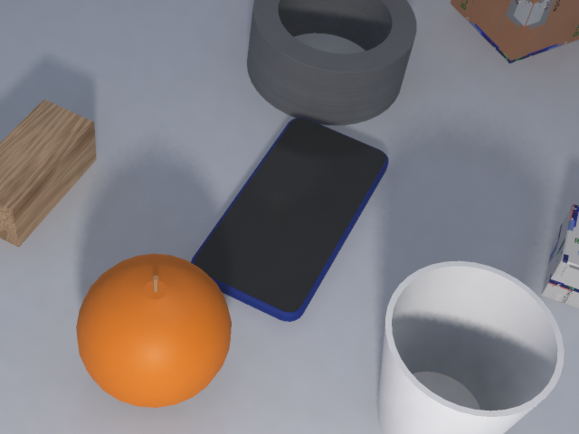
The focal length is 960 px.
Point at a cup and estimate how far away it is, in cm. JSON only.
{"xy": [465, 352], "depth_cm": 50.4}
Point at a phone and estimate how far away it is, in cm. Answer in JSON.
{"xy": [291, 219], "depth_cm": 57.0}
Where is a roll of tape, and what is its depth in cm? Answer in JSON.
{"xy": [325, 74], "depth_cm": 60.1}
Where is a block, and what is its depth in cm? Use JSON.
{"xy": [41, 166], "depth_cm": 54.1}
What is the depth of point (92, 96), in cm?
62.6
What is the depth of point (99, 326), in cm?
44.9
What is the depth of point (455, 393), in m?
0.51
